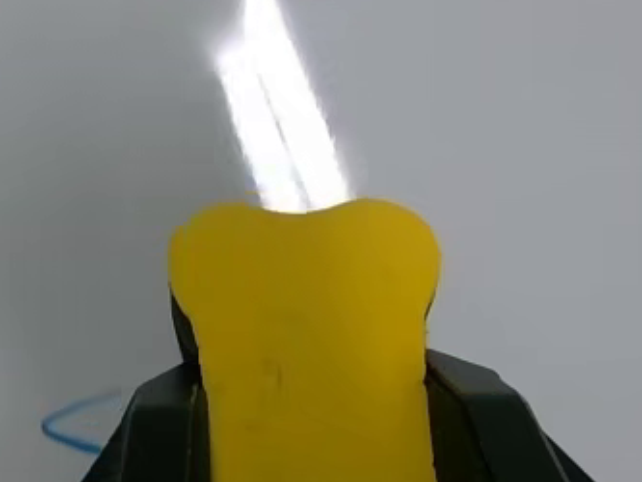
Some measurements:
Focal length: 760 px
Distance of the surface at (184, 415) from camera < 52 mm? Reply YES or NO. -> NO
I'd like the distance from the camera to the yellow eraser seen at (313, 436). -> 81 mm
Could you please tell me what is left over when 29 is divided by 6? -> 5
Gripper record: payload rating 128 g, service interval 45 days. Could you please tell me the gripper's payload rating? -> 128 g
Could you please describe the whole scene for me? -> A yellow object with a rounded, slightly dipped top edge sits between two dark gripper fingers, in front of a smooth, pale grey surface. A bright streak of light reflects off the surface above it, and a curved blue line is visible at the lower left.
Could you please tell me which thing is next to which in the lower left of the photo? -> A blue line next to a dark gripper finger
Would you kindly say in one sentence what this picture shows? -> The picture shows a yellow object between dark gripper fingers against a shiny, pale surface with a blue mark on it.
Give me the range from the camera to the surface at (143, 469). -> 67 mm
